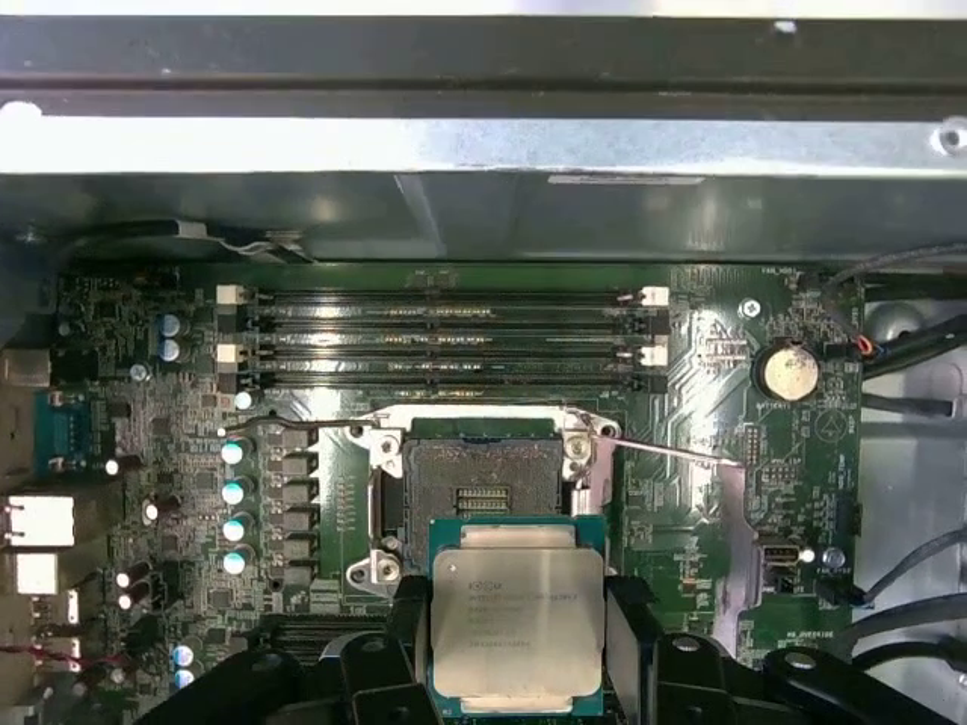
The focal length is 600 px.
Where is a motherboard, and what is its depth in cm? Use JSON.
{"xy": [266, 426], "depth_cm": 22.7}
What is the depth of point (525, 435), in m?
0.225
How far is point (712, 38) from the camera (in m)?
0.071
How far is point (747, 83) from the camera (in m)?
0.072
